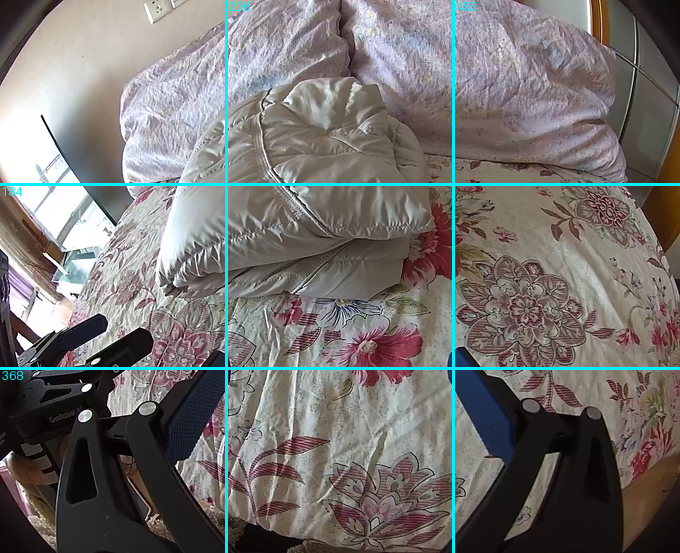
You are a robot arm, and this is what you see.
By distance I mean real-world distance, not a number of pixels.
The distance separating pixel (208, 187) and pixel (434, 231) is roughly 0.239 m.
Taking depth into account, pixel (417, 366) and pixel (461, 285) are 0.093 m apart.
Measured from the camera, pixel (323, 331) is 0.237 m away.
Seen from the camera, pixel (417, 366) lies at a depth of 0.203 m.
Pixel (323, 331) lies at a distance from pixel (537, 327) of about 0.207 m.
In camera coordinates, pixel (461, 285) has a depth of 0.237 m.
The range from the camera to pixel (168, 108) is 0.396 m.
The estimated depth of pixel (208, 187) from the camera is 0.211 m.
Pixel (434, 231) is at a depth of 0.277 m.
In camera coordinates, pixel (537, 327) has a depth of 0.194 m.
